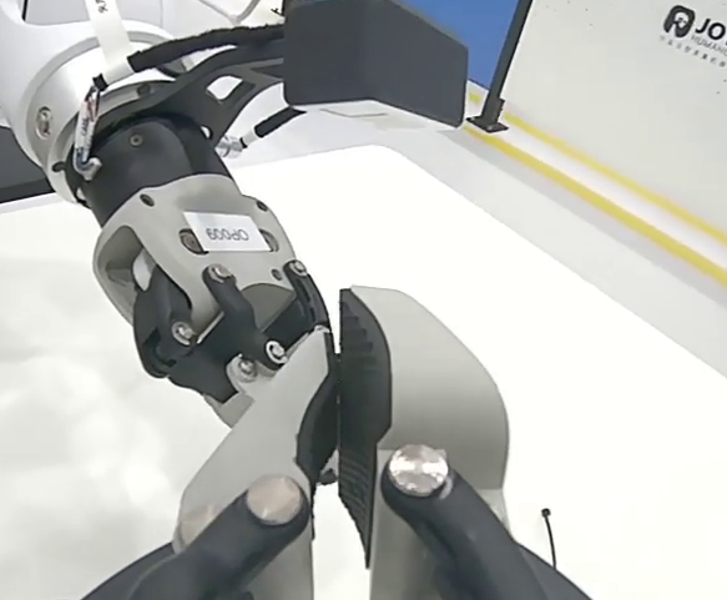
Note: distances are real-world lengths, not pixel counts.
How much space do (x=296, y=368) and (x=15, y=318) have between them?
1.226 ft

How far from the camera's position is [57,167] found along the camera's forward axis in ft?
0.773

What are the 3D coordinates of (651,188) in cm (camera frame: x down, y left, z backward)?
(-33.0, -88.0, -185.1)

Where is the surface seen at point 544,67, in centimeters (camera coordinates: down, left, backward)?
(-73.7, -57.5, -193.6)

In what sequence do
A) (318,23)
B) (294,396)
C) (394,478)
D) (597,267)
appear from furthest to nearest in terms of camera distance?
(597,267) > (318,23) > (294,396) > (394,478)

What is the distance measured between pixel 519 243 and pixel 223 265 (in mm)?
452

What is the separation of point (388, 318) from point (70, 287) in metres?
0.402

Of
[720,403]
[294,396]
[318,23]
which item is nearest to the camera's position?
[294,396]

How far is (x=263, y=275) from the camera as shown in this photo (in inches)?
8.74

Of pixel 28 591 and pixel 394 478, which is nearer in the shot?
pixel 394 478

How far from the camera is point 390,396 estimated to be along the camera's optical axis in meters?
0.092

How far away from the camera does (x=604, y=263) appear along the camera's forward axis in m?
1.692

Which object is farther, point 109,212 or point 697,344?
point 697,344

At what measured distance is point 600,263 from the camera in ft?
5.536

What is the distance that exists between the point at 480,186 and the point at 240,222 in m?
1.719

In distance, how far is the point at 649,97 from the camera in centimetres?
175.8

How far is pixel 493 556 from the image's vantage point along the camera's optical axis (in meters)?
0.072

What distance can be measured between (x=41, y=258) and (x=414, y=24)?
38.3cm

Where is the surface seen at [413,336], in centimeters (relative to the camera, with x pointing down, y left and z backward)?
(0.7, -0.8, -10.0)

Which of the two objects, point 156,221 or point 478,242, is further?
point 478,242

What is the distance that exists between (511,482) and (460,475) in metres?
0.336

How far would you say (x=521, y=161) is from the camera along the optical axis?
200.3cm

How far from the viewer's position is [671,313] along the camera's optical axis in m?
1.587
